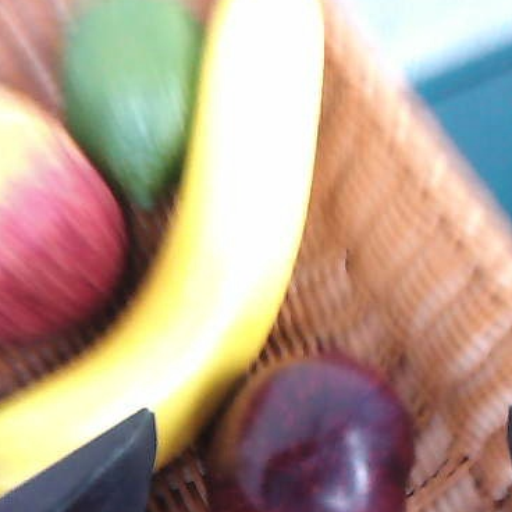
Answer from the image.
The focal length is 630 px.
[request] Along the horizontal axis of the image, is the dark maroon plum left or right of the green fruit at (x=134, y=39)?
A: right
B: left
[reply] A: right
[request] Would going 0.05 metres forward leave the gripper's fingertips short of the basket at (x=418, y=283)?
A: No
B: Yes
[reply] B: Yes
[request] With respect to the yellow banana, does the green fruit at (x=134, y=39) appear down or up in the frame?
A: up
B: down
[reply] A: up
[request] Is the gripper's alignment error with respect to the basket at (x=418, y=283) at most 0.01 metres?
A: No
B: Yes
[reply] A: No
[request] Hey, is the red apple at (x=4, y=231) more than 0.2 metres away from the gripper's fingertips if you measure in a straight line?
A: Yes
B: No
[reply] B: No
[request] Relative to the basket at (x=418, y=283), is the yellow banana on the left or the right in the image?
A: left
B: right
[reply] A: left
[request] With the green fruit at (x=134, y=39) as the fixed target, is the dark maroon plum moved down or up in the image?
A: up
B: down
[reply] A: up
